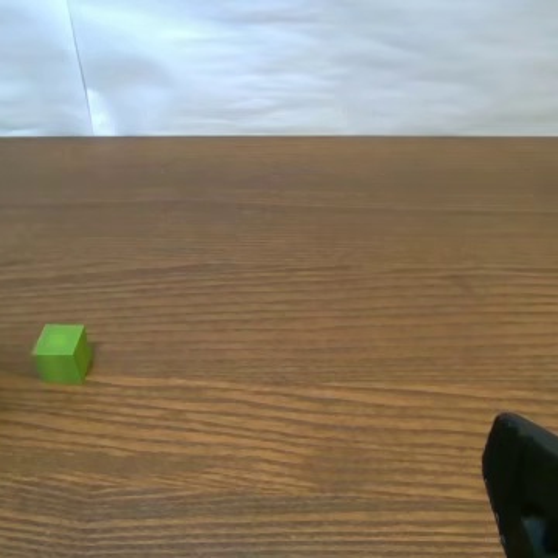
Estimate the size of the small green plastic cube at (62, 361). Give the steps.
True size ≈ 3.7 cm
Edge pixels: (62, 324), (62, 382)
Size in pixels = 382 - 324 = 58 px
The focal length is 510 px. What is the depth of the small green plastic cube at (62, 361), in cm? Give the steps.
Depth = focal length · true size / size in pixels = 510 · 3.7 / 58 = 32.5 cm
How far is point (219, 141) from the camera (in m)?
0.61
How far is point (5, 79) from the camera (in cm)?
60.9
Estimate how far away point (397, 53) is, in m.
0.56
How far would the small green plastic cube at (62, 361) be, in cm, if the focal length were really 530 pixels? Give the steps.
Depth = focal length · true size / size in pixels = 530 · 3.7 / 58 = 33.8 cm
